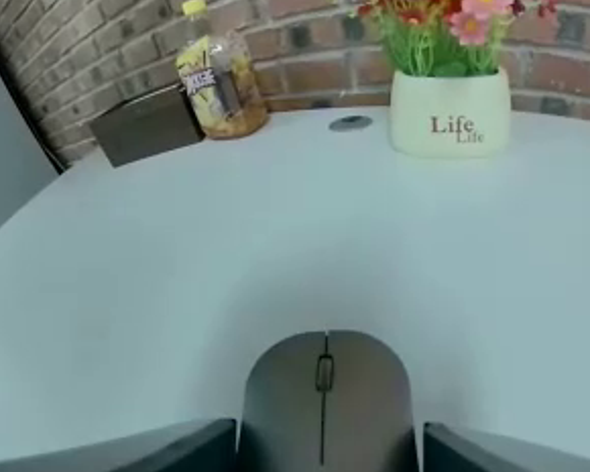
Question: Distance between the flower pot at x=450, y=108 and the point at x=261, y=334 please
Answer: 9.8 inches

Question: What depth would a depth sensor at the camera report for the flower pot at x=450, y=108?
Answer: Roughly 9.9 inches.

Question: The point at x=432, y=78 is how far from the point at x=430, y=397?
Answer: It comes to 10.2 inches.

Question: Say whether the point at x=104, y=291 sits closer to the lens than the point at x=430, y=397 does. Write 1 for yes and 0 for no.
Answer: 0

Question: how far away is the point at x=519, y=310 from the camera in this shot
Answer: About 5.7 inches.

